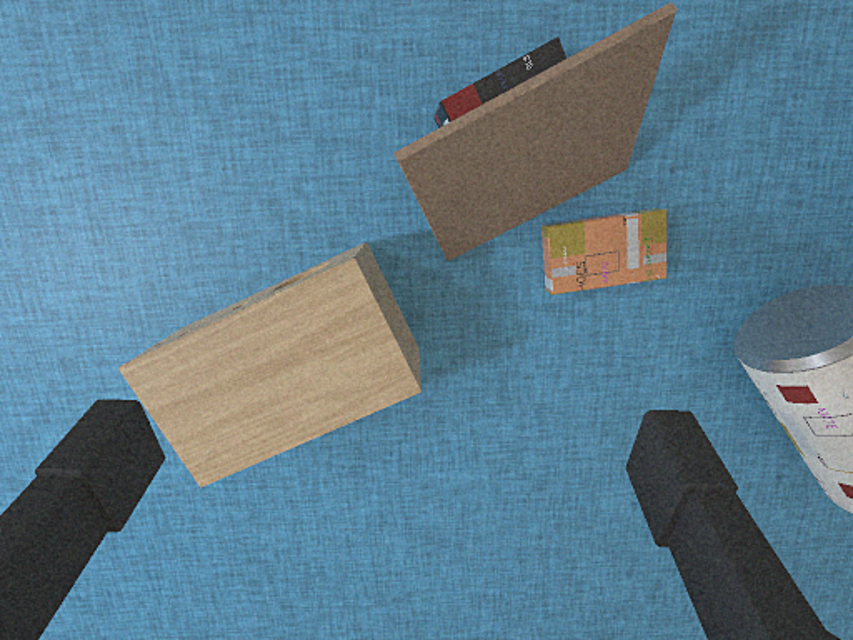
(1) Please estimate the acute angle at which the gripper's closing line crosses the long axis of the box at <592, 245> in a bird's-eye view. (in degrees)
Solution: 8
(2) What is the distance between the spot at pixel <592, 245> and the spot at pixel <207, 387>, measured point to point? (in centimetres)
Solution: 20
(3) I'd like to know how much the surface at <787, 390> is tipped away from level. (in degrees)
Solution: 63
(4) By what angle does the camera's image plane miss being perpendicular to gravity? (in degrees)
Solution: 16
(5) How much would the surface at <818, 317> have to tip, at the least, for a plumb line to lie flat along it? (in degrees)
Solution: 0
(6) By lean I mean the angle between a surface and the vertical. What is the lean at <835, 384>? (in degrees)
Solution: 62
